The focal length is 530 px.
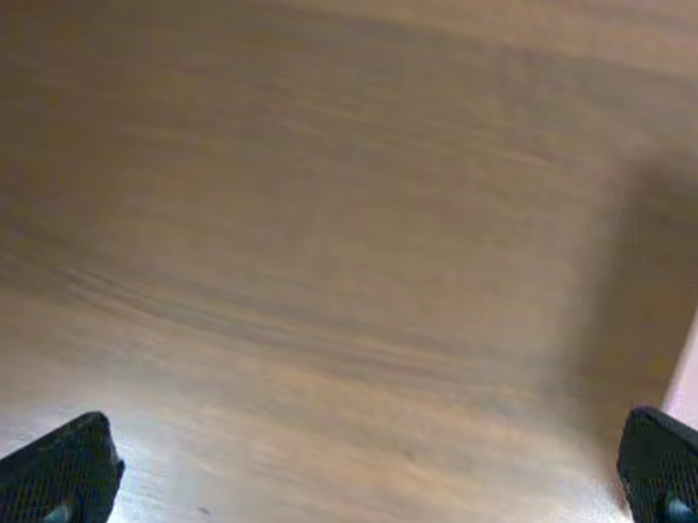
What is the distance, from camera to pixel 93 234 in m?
0.442

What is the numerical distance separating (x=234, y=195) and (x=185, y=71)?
11.1 centimetres

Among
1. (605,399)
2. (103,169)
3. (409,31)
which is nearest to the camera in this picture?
(605,399)

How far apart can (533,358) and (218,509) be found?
269 millimetres

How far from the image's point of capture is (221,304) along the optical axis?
0.424 metres

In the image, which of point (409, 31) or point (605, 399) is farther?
point (409, 31)

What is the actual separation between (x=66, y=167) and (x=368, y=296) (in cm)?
27.3

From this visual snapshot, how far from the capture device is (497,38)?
39.7cm

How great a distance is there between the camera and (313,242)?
1.359ft

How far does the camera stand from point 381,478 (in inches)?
15.81

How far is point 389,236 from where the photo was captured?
406mm

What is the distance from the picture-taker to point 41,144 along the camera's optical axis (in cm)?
45.2

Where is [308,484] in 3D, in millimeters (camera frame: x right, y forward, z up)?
(-31, 410, -170)

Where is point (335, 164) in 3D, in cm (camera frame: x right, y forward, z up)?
(-1.0, 41.3, 7.6)

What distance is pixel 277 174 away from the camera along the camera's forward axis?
1.379 feet

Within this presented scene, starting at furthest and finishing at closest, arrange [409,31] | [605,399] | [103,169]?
1. [103,169]
2. [409,31]
3. [605,399]

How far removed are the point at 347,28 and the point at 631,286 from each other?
293mm

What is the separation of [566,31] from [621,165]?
11.0 centimetres

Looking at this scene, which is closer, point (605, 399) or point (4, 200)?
point (605, 399)

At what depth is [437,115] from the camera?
0.403 meters

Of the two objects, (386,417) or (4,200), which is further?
(4,200)

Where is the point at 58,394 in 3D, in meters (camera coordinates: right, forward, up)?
(-0.236, 0.442, -0.108)

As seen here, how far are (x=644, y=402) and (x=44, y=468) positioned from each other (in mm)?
400
